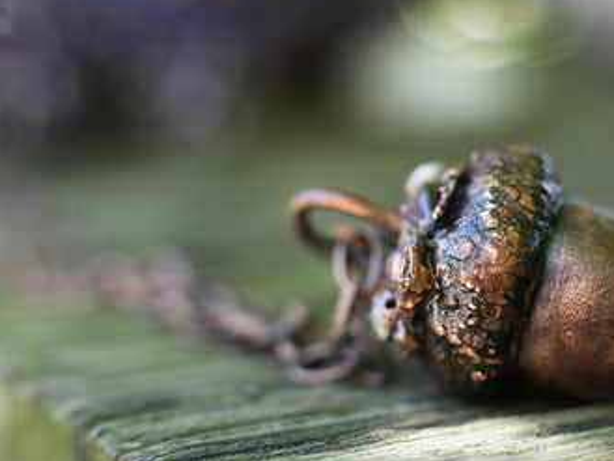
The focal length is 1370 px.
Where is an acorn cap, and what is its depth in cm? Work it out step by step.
Position in the image: (476, 264)
Edges: (445, 385), (510, 146)
Size in the image = √((510 - 445)² + (385 - 146)²) = 248 px
True size ≈ 1.5 cm
Distance = focal length × true size / size in the image = 1370 × 1.5 / 248 = 8.3 cm
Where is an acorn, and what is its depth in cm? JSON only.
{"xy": [525, 280], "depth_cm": 8.1}
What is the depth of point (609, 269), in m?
0.082
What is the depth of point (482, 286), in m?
0.080
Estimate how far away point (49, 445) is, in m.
0.088
